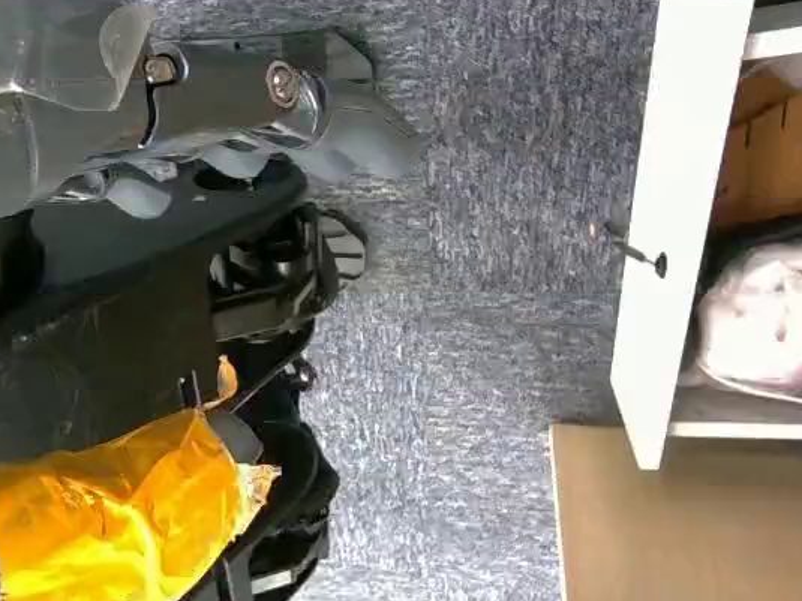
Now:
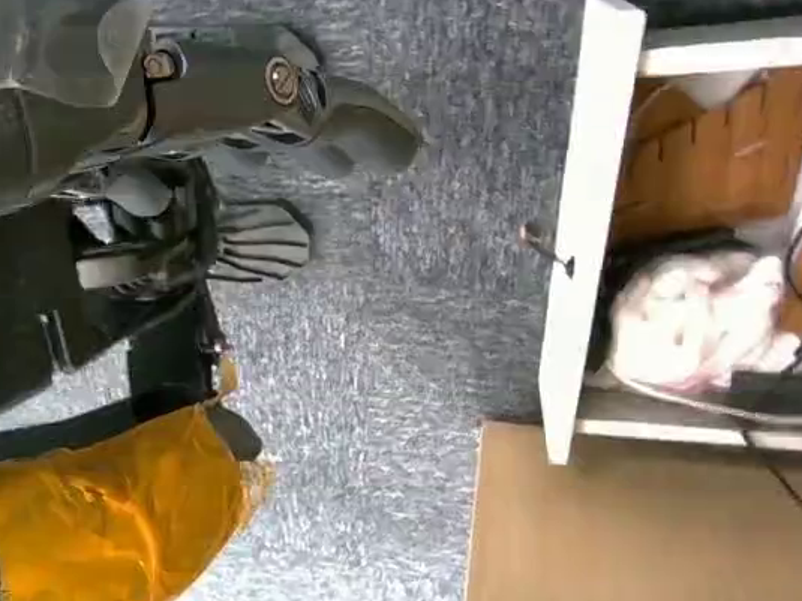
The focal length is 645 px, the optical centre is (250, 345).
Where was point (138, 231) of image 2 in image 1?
[262, 272]
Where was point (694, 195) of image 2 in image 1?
[784, 182]
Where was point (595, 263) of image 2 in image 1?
[694, 259]
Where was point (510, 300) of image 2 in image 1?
[579, 300]
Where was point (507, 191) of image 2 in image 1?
[575, 187]
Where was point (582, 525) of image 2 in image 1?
[676, 531]
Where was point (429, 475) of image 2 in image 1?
[494, 483]
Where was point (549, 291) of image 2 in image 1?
[621, 288]
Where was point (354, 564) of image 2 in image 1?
[414, 576]
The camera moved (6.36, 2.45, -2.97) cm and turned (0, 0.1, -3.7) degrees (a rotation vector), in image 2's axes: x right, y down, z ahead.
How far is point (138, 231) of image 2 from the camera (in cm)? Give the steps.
In image 1: (262, 272)
Lens distortion: small
With the camera's turn undone = (262, 272) rotated by (0, -0.1, 3.7) degrees = (266, 273)
Shift in x = 266 - 138 = 128 px
Pixels from centre = 266 - 250 = 16 px
Depth = (focal length * move right - pixels from centre * move ahead) / shift = (645 * 6.36 - 16 * (-2.97)) / 128 = (4102.2 - (-47.52)) / 128 = 4149.72 / 128 = 32.4 cm
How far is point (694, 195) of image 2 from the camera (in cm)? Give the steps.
In image 1: (784, 182)
Lens distortion: too large to triangulate
Depth ~ 57.6 cm
